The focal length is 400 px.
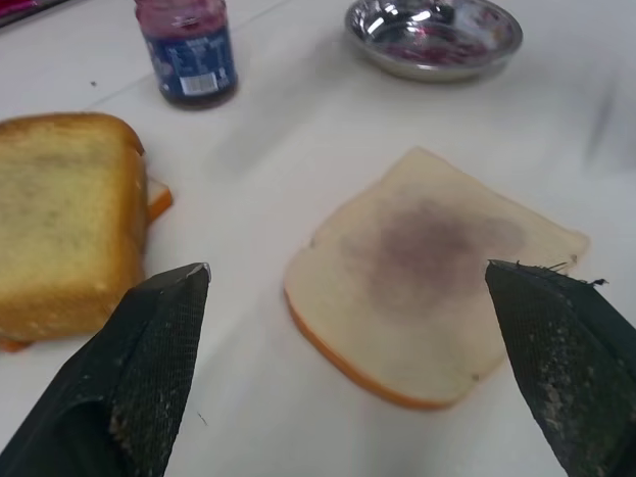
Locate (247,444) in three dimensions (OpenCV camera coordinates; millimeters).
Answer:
(-27, 80, 156)

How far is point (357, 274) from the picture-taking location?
19.3 cm

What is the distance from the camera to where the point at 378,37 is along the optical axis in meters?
0.35

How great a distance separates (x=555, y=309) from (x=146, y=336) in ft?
0.23

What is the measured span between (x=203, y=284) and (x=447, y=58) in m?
0.31

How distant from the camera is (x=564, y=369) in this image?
0.230 feet

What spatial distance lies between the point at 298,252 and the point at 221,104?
151mm

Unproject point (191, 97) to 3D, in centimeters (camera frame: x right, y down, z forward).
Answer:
(-8.8, -9.8, 28.0)

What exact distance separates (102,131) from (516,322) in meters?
0.23

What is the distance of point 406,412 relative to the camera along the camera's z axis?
0.16 m

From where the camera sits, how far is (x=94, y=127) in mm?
230

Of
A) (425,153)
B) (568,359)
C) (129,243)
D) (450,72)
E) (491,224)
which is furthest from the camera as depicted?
(450,72)

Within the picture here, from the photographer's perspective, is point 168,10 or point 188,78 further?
point 188,78

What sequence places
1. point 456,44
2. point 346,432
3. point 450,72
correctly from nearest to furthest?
point 346,432, point 450,72, point 456,44

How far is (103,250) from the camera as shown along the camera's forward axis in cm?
17.6

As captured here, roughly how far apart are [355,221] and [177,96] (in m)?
0.16

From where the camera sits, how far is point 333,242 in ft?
0.68

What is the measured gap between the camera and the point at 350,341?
0.17 m

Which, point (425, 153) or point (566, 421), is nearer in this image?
point (566, 421)

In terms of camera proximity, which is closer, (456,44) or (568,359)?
(568,359)

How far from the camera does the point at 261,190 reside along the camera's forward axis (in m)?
0.24

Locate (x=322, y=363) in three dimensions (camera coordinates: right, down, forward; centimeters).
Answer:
(0.2, 5.4, 17.5)
